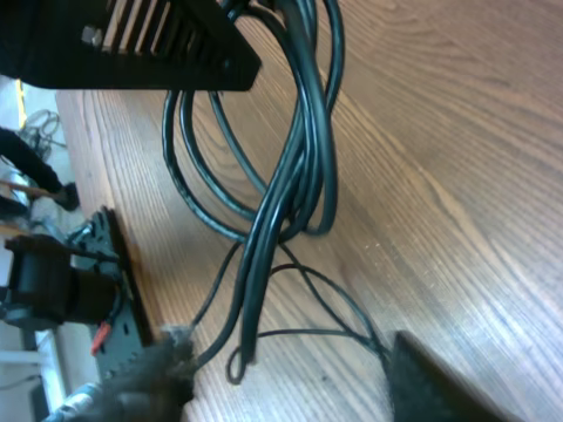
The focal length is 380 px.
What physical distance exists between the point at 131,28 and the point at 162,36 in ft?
0.035

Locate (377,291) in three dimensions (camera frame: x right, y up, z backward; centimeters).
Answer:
(9.2, -7.7, -36.3)

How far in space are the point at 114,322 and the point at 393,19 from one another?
510 mm

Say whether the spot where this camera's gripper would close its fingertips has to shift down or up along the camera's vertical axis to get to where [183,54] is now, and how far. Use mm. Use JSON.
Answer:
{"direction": "up", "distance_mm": 91}

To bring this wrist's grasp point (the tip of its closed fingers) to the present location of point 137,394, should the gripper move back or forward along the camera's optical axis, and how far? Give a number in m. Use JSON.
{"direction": "back", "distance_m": 0.031}

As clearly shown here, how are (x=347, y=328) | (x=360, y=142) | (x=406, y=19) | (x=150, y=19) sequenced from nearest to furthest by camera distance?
(x=150, y=19) → (x=347, y=328) → (x=360, y=142) → (x=406, y=19)

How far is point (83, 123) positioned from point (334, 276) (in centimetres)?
58.7

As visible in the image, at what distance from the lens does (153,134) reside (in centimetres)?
61.1

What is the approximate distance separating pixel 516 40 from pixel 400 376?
0.423 metres

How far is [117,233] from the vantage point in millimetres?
558

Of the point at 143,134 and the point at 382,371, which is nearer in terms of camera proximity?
the point at 382,371

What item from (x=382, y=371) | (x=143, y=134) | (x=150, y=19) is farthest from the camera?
(x=143, y=134)

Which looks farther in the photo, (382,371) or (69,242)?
(69,242)

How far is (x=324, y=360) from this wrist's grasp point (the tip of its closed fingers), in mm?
293

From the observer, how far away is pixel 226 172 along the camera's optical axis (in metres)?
0.508

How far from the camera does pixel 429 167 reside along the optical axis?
38.0 cm

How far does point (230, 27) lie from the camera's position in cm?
14.3

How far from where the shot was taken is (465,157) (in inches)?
14.40

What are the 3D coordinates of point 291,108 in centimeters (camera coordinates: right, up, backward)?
(1.4, 13.3, -49.3)

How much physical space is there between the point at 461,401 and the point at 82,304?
46.2 centimetres

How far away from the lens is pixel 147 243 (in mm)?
533

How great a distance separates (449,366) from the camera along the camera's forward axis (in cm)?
31.2

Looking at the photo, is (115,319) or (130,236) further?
(130,236)

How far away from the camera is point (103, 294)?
0.461m

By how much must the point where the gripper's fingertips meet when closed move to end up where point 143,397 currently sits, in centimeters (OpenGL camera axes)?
(-2.7, 0.3, 3.0)

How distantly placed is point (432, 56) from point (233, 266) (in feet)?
1.090

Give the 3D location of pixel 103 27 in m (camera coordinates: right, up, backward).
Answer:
(-0.054, 0.056, -0.118)
